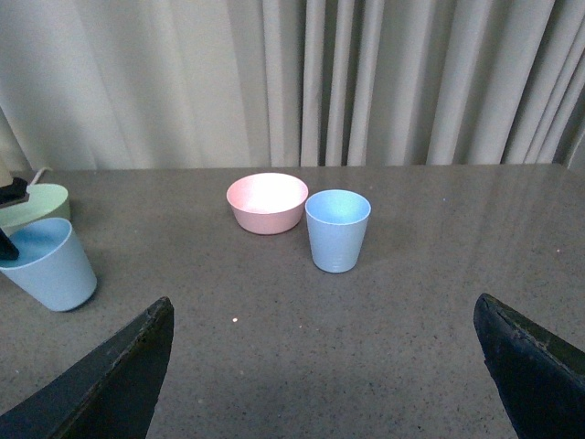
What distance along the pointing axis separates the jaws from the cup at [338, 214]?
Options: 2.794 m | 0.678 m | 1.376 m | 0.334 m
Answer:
0.334 m
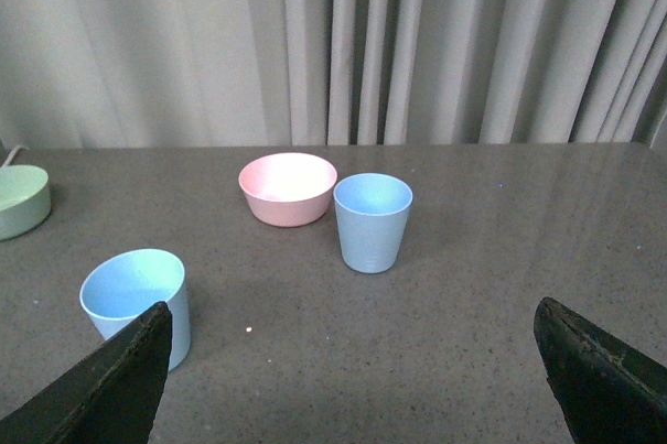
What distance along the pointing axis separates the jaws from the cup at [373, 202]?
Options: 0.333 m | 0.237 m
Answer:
0.333 m
